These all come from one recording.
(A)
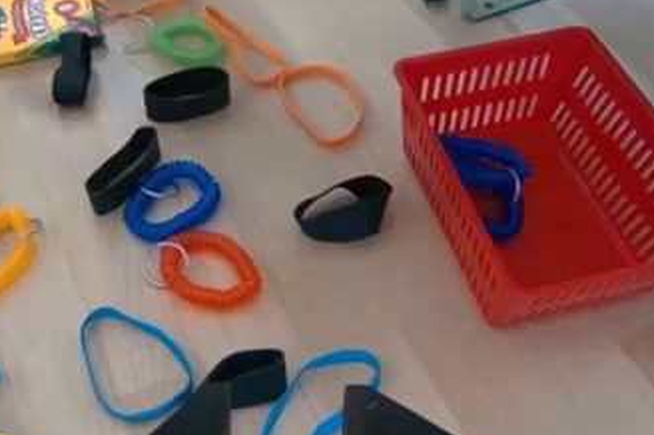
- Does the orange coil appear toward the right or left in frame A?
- Left
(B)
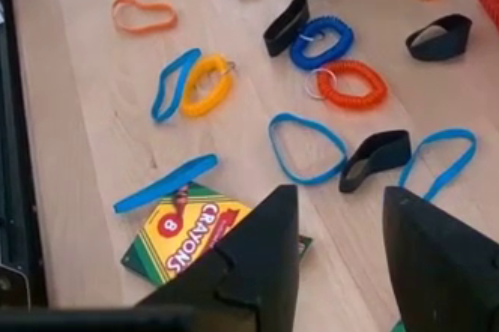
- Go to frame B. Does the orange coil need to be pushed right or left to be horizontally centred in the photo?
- Left
